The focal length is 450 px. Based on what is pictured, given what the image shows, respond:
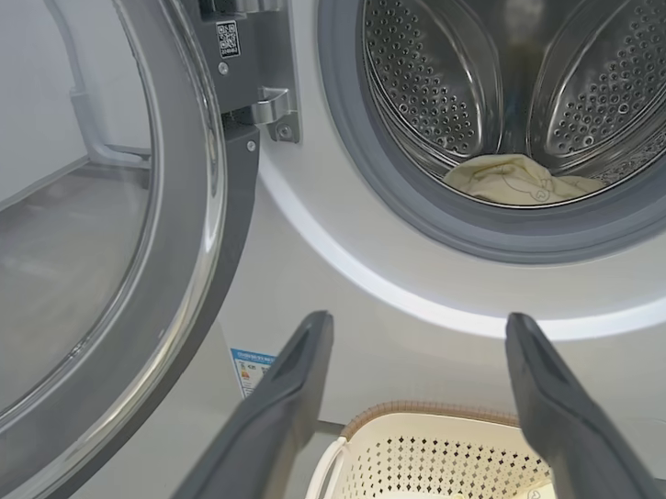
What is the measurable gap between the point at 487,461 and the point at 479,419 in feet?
0.225

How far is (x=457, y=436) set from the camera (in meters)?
0.450

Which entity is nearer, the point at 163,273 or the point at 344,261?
the point at 163,273

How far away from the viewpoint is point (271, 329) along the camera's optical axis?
487 millimetres

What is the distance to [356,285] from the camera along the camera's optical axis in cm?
41.7

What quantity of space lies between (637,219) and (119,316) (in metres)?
0.379

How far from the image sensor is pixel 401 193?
37.4 centimetres

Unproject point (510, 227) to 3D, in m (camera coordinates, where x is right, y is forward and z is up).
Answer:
(0.157, 0.379, 0.019)

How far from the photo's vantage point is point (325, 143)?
0.364 metres

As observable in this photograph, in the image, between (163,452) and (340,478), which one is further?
(163,452)

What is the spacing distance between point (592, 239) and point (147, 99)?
334 millimetres

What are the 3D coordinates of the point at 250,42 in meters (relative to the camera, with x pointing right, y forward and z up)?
(-0.051, 0.302, 0.132)

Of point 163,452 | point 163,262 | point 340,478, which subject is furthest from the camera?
point 163,452

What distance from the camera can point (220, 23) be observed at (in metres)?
0.272

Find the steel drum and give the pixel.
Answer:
[516, 63]

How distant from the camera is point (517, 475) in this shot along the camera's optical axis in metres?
0.458

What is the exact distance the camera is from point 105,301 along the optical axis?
29.9cm
